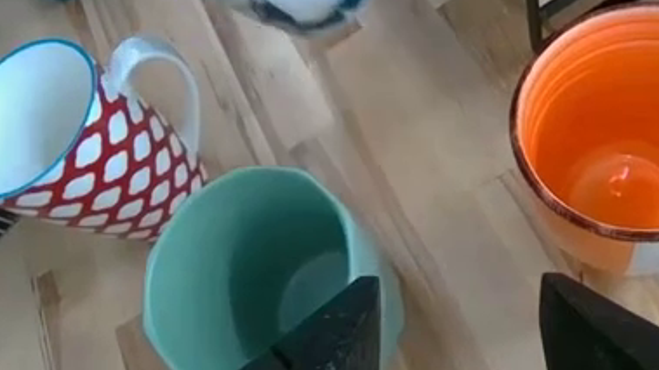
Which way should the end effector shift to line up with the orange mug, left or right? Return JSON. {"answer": "right"}
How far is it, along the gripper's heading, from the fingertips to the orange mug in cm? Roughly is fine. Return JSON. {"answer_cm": 16}
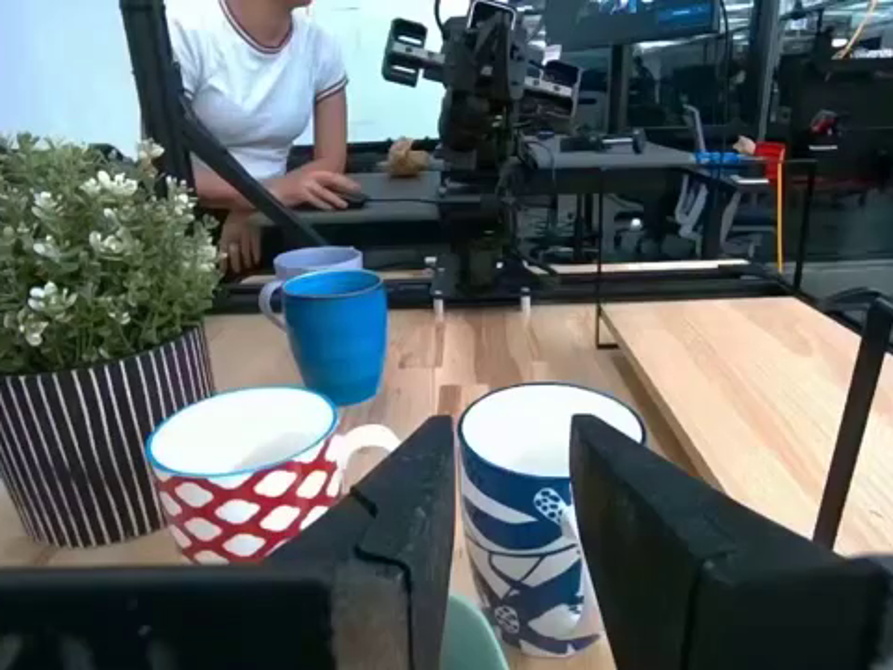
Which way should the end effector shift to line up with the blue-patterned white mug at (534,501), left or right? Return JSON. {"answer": "right"}
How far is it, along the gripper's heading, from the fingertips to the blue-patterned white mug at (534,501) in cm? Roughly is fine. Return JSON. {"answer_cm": 10}
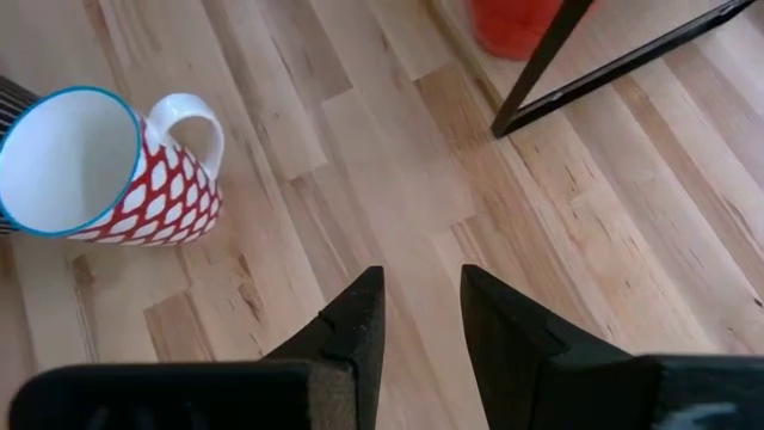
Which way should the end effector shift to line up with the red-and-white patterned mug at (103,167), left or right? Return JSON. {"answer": "left"}
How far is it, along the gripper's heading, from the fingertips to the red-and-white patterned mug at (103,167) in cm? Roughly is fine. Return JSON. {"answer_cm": 14}
